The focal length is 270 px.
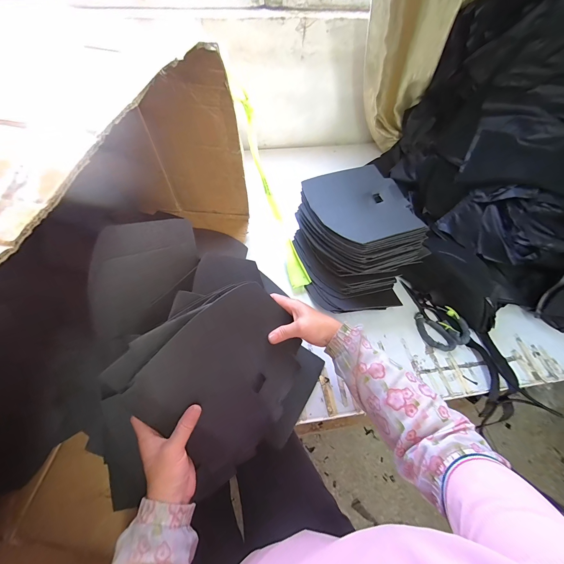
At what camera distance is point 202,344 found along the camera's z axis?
0.368 m

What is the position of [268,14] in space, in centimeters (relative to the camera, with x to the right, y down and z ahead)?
(-3.3, -67.9, 69.0)

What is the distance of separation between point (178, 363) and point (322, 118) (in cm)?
87.9

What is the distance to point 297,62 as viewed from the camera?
767 mm

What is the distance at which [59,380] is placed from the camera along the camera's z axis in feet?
1.453

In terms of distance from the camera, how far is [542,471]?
106.2cm

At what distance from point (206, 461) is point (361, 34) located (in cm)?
103.0

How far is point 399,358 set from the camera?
570 mm

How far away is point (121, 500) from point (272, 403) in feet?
0.864

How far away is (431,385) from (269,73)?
919 mm

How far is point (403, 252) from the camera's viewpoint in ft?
1.761

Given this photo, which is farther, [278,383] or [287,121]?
[287,121]

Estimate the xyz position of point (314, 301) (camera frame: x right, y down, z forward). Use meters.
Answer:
(0.075, 0.043, 0.618)

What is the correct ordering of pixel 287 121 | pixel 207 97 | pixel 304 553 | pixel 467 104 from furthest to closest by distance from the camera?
pixel 287 121 → pixel 467 104 → pixel 207 97 → pixel 304 553

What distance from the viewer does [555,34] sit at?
23.66 inches

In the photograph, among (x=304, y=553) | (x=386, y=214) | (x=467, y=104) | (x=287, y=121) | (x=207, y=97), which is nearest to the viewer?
(x=304, y=553)

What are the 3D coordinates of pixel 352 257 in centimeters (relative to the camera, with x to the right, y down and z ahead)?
(13.9, -4.8, 53.3)

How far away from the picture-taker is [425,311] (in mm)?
622

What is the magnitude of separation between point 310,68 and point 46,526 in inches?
44.71

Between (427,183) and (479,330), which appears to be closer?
(479,330)

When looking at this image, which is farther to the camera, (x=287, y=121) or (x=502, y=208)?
(x=287, y=121)

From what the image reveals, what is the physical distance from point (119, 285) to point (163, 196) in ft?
1.202

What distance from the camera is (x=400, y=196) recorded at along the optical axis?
0.587 metres
